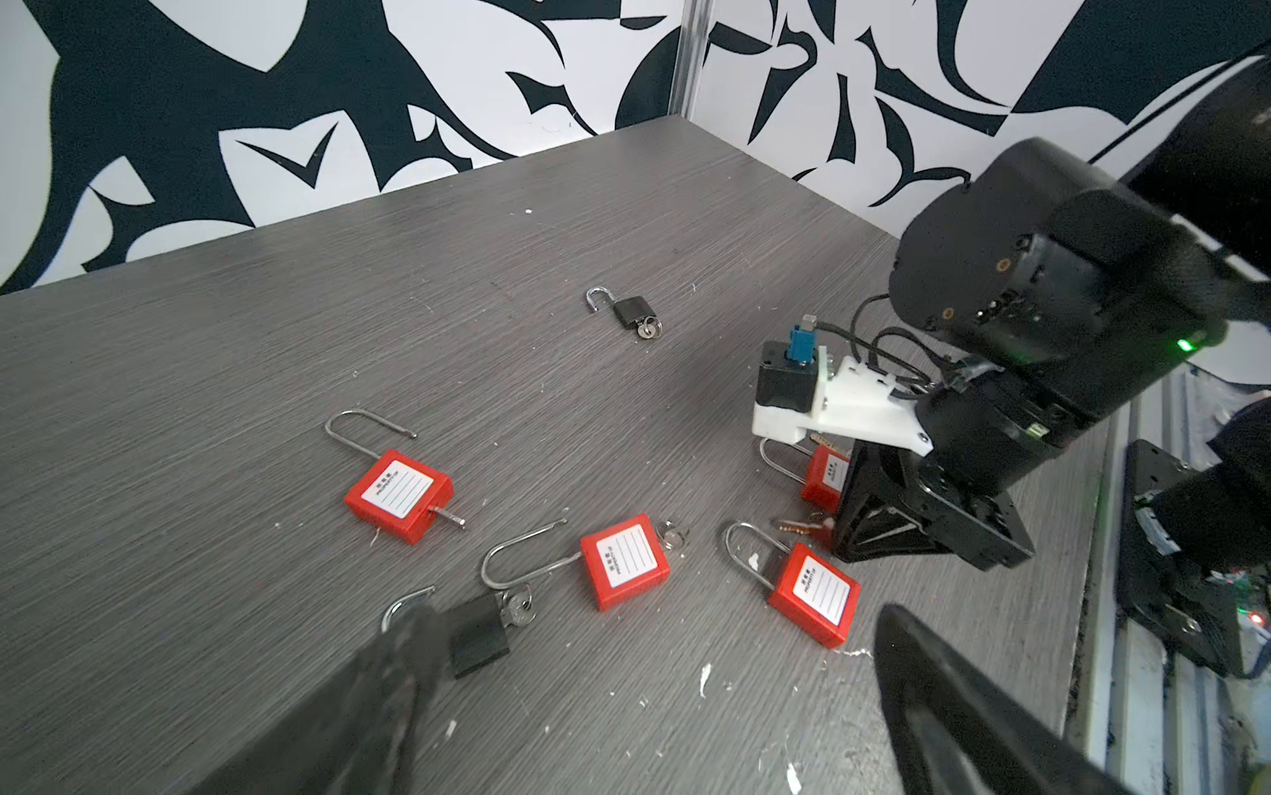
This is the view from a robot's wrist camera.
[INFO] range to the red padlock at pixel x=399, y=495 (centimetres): 27
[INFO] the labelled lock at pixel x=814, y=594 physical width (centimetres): 4
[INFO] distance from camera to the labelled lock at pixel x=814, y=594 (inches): 11
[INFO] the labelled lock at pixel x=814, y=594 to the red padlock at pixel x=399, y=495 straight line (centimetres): 26
